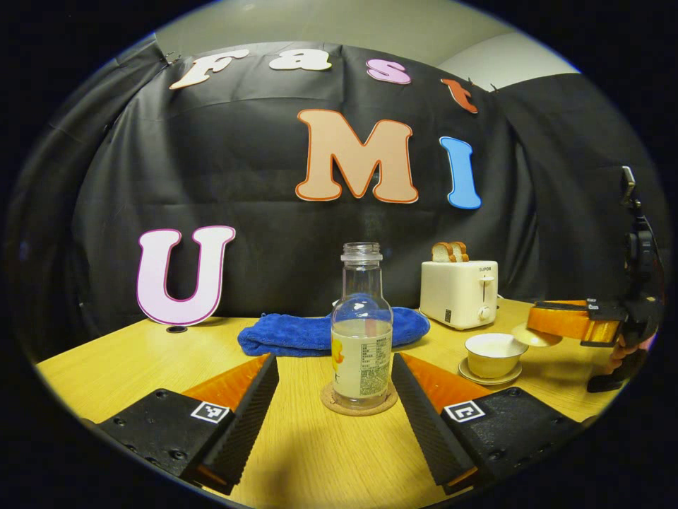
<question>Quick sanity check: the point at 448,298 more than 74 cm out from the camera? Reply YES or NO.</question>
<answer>NO</answer>
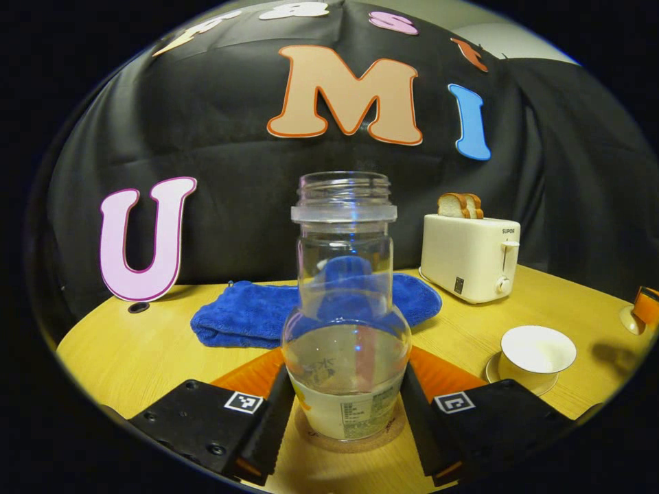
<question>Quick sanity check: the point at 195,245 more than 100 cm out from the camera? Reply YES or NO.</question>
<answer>NO</answer>
